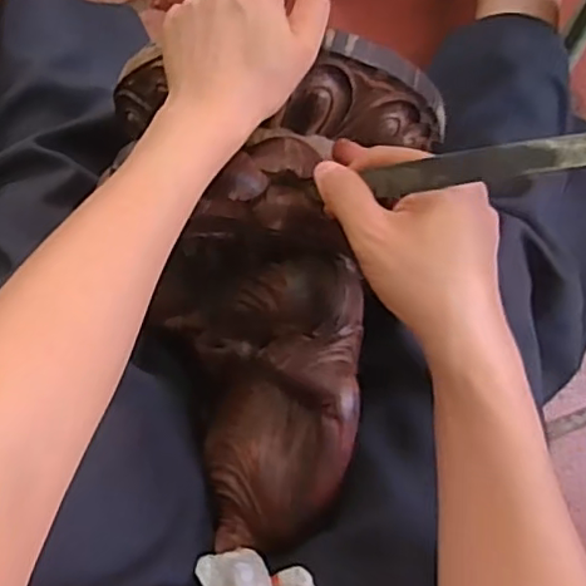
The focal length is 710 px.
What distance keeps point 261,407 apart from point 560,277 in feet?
0.808

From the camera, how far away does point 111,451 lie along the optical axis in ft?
1.479

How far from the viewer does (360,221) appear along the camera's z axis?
0.347 m

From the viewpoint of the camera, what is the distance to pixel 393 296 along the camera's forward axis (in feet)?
1.119

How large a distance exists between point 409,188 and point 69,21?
14.25 inches

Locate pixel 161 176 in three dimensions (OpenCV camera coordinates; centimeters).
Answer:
(-6.5, -5.7, 33.7)

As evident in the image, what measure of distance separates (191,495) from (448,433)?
0.186 meters

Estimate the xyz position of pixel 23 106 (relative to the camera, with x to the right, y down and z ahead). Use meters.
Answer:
(-0.214, -0.148, 0.525)

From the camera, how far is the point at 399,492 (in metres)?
0.431

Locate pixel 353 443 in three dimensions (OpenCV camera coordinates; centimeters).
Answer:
(3.5, 9.3, 46.5)

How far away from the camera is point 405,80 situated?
1.419 feet

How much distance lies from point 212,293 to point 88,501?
5.97 inches

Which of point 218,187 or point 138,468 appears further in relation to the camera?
point 138,468

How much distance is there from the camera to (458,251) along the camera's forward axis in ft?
1.105

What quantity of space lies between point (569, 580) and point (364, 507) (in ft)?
0.402

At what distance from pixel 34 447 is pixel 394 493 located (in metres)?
0.236

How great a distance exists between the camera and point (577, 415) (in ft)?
2.176

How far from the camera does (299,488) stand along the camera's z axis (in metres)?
0.460

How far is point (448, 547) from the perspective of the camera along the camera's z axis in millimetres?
366
